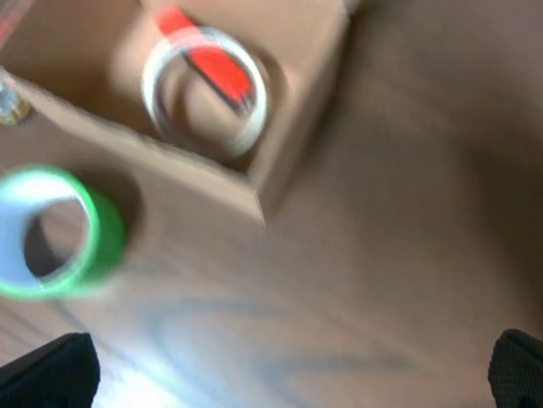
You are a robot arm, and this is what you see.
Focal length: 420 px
In image terms, the vertical direction the green roll must move to reach the box located at (x=72, y=35) is up.
The sideways direction that takes the gripper away from the green roll is right.
the way the box located at (x=72, y=35) has to move sideways to be horizontally centred in the shot: right.
